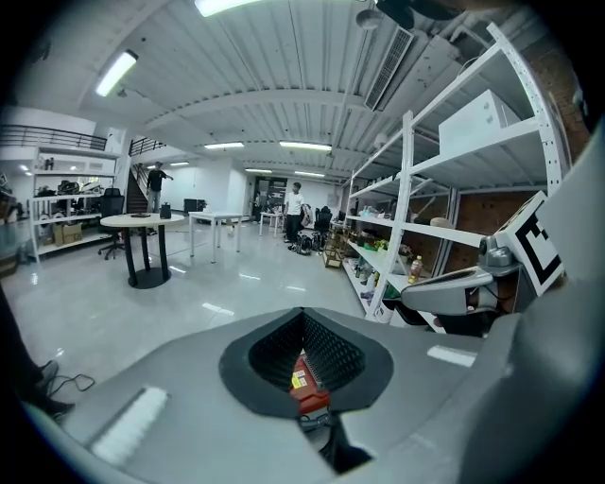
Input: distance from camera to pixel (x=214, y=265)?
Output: 1.95m
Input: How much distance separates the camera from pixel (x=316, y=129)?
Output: 2.74m
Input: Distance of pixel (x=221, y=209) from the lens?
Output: 4.74m
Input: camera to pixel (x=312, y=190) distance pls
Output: 4.87m
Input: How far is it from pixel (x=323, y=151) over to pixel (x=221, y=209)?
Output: 3.97m
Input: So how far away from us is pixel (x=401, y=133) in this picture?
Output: 0.93m
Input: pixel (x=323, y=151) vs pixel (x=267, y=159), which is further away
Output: Pixel (x=267, y=159)
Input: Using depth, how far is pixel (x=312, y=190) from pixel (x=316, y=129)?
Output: 2.25m
